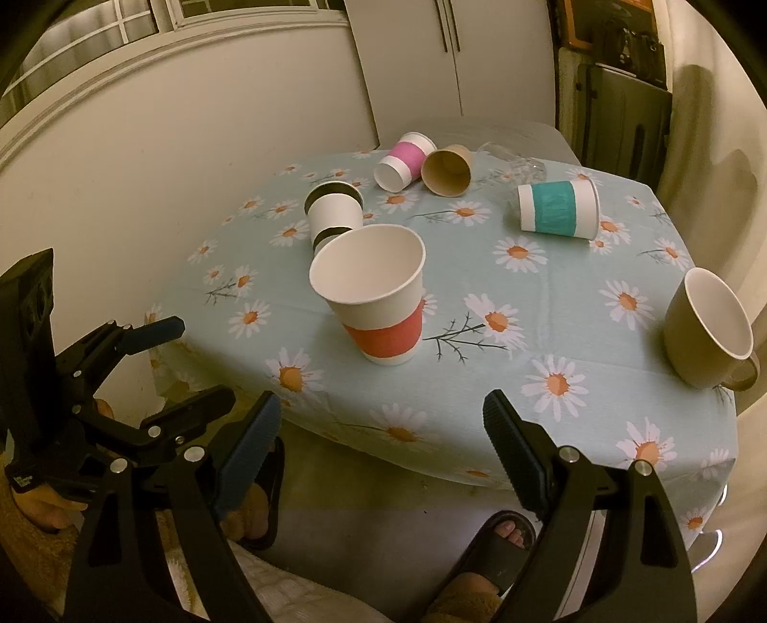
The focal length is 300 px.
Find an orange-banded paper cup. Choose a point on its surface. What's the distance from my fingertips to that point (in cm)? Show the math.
Where the fingertips would meet: at (382, 399), depth ≈ 12.9 cm
Orange-banded paper cup: at (368, 273), depth ≈ 18.1 cm
Forward = object depth - fingertip depth = 18.1 - 12.9 = 5.2 cm
Right of the fingertips ≈ -0.8 cm
Down from the fingertips ≈ -6.4 cm
Straight-line distance = √(forward² + right² + down²) = √(5.2² + (-0.8)² + (-6.4)²) = 8.3 cm
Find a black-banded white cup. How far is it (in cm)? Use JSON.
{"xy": [334, 204], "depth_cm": 30.2}
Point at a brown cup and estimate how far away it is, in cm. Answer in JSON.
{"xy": [446, 171], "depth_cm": 37.3}
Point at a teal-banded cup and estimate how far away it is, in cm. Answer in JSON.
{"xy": [563, 208], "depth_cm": 25.0}
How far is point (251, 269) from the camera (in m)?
0.366
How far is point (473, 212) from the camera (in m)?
0.348
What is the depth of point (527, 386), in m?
0.197
